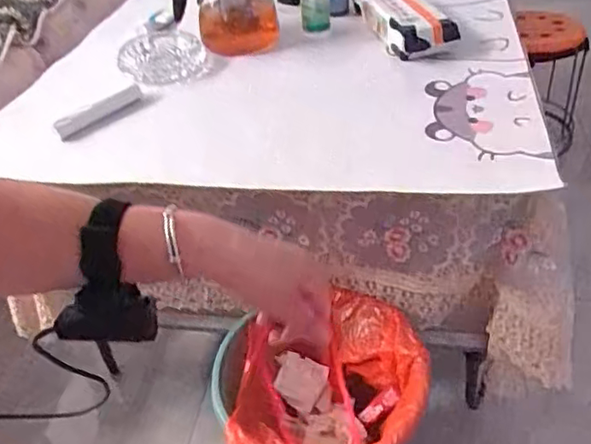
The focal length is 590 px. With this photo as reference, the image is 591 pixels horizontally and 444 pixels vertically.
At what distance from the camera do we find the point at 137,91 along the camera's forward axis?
2.849ft

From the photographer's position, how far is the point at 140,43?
1.021m

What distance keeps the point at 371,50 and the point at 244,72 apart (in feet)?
0.686

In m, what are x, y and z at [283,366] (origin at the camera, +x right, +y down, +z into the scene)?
(-0.017, 0.193, 0.782)

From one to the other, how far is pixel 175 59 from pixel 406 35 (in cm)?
36.8

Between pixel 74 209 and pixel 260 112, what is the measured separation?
0.495 metres

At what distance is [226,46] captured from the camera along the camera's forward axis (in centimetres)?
100.8

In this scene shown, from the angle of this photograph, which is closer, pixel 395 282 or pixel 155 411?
pixel 395 282

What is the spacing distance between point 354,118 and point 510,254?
0.274m

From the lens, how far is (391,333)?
0.736 m

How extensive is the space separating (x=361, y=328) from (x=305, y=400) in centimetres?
11.9

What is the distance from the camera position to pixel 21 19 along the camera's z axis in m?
1.709

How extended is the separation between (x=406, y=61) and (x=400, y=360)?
0.436 meters

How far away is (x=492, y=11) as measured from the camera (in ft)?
3.422

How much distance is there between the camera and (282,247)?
1.515 ft

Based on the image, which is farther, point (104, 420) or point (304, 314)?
point (104, 420)

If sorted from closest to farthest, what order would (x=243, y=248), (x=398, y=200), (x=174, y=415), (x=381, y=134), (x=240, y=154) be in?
(x=243, y=248) → (x=398, y=200) → (x=381, y=134) → (x=240, y=154) → (x=174, y=415)

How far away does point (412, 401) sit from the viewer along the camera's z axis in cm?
64.3

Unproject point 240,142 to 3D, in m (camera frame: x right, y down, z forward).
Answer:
(-0.079, -0.115, 0.843)

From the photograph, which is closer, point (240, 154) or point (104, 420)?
point (240, 154)

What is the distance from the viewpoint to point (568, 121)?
5.130 ft

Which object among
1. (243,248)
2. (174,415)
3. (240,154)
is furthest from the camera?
(174,415)

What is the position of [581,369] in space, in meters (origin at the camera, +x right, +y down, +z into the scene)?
(0.472, 0.243, 0.967)
